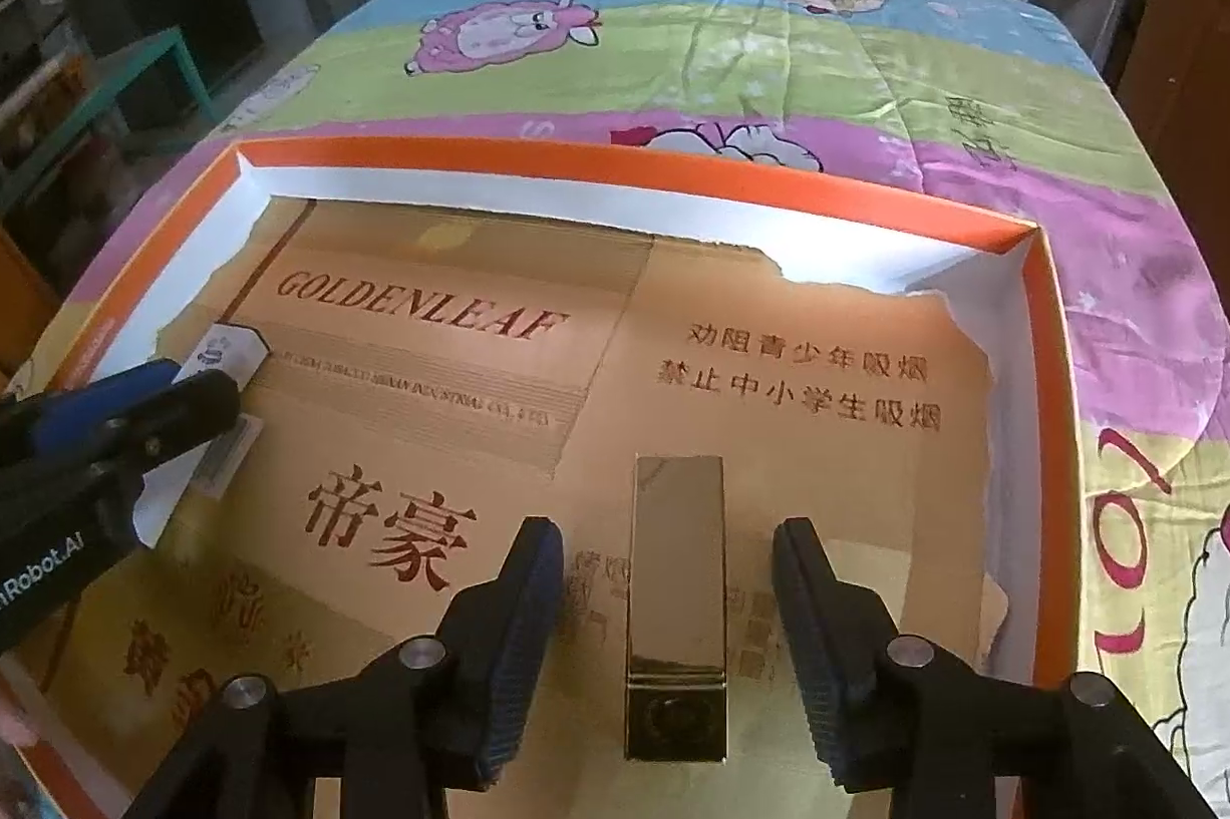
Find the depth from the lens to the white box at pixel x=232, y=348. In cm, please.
Approx. 15.6 cm.

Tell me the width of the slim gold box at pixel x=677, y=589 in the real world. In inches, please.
Approx. 0.7 in.

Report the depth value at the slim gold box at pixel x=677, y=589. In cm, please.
Approx. 10.8 cm.

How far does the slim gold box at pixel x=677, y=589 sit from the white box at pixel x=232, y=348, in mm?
Approx. 153 mm.

